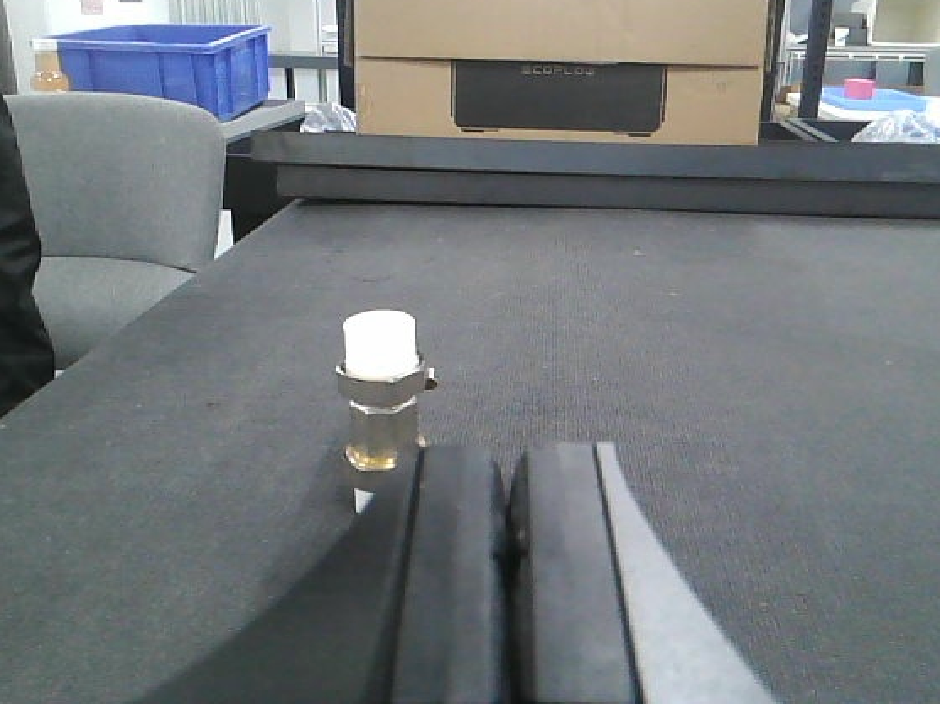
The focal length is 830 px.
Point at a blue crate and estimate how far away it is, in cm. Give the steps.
Position in the image: (156, 61)
Edge pixels: (63, 72), (267, 72)
Size in pixels = 267 - 63 = 204 px
Physical size: about 37.0 cm
Depth = focal length * physical size / size in pixels = 830 * 37.0 / 204 = 150.5 cm
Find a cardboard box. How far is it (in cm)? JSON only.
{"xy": [561, 37], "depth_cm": 87.3}
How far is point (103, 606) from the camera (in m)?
0.316
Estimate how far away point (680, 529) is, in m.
0.372
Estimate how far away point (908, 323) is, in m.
0.613
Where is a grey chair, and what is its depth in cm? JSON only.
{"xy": [115, 213], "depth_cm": 107.1}
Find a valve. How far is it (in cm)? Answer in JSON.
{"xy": [385, 394], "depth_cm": 34.6}
